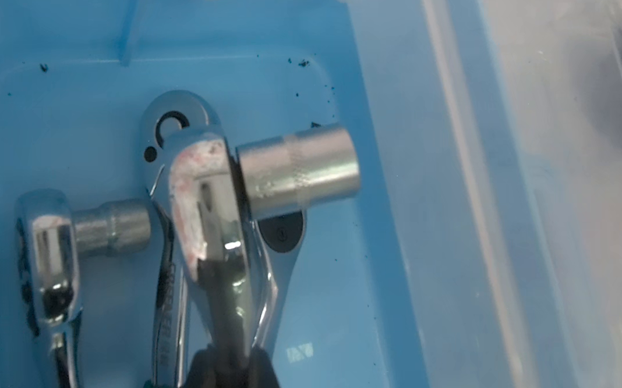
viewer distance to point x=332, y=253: 7 in.
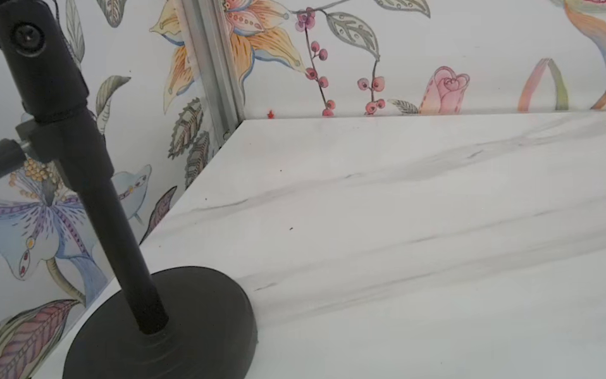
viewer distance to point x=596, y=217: 12 in.
